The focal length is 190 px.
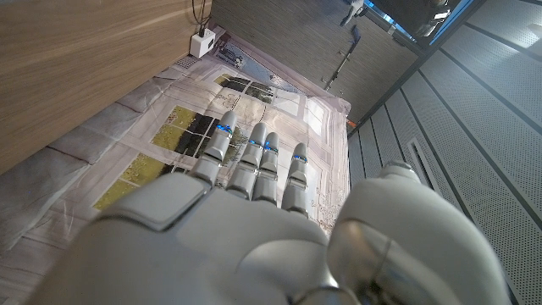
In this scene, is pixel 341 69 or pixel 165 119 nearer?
pixel 165 119

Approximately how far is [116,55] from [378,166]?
1903 mm

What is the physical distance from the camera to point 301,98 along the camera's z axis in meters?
0.89

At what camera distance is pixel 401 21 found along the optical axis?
1.59 meters

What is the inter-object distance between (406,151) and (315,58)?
1.20 metres

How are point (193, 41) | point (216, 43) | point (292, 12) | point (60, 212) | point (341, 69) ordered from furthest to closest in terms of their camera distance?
point (341, 69) > point (292, 12) > point (216, 43) > point (193, 41) > point (60, 212)

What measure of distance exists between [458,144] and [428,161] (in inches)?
7.34

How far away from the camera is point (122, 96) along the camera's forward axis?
0.57 meters

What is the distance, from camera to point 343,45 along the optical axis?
1.84 metres

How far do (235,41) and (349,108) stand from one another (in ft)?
2.51

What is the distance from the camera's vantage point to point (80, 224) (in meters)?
0.38

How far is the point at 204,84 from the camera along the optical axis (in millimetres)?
721

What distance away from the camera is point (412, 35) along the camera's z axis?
1.65m

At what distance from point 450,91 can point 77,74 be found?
6.631 feet

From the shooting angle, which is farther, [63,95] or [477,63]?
[477,63]

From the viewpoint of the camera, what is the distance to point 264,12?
180.3 centimetres

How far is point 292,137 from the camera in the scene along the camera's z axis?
722 mm

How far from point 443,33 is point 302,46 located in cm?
120.7

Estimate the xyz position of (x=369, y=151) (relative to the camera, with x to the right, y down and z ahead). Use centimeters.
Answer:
(100.5, -7.8, 198.8)

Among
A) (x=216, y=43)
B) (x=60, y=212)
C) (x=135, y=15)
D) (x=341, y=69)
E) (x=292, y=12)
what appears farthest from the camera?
(x=341, y=69)

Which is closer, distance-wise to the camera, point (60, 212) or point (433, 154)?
point (60, 212)

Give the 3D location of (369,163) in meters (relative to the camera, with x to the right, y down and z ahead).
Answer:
(0.962, 0.037, 1.904)

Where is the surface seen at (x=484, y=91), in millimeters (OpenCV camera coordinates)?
(1312, -388, 1173)
